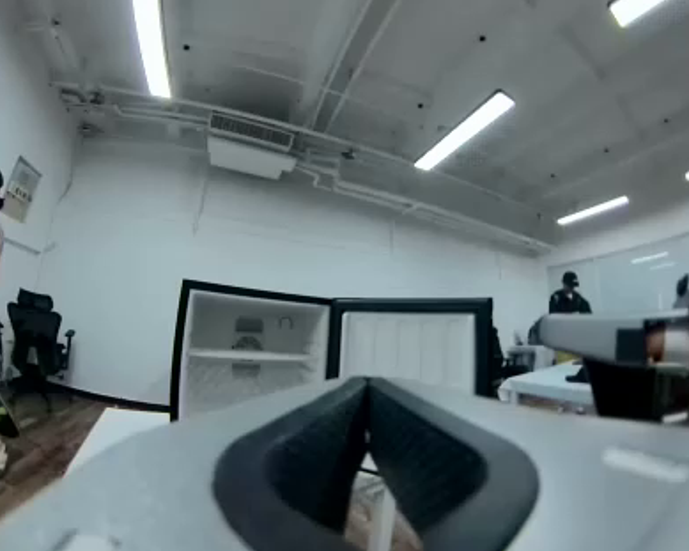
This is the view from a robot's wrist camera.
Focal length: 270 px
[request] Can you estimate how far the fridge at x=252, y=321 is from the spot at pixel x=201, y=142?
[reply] I get 3.14 m.
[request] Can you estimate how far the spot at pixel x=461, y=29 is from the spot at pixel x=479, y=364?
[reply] I get 2.75 m.
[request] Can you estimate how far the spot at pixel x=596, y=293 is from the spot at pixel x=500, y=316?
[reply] I get 1.98 m.
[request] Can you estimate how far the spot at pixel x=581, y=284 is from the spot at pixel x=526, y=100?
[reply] I get 3.90 m.
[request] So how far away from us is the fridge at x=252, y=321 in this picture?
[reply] It's roughly 0.87 m from the lens.
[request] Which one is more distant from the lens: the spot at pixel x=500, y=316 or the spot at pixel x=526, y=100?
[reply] The spot at pixel x=500, y=316.
